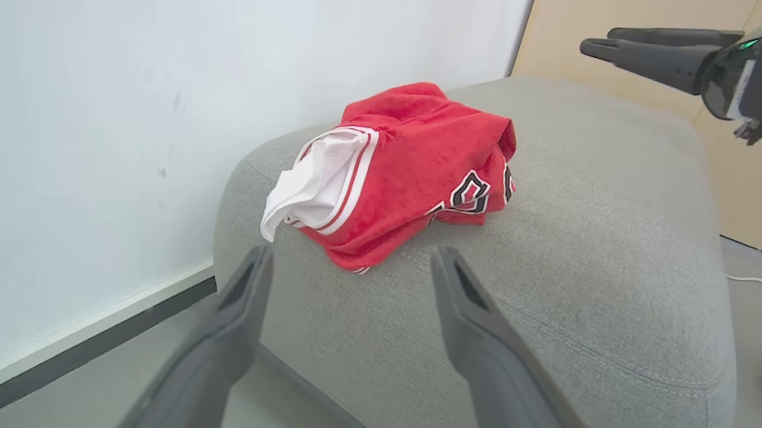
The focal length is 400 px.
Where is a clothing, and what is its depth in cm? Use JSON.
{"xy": [405, 168], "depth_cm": 34.0}
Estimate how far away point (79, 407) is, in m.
0.49
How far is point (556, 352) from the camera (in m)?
0.30
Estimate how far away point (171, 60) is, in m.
0.48
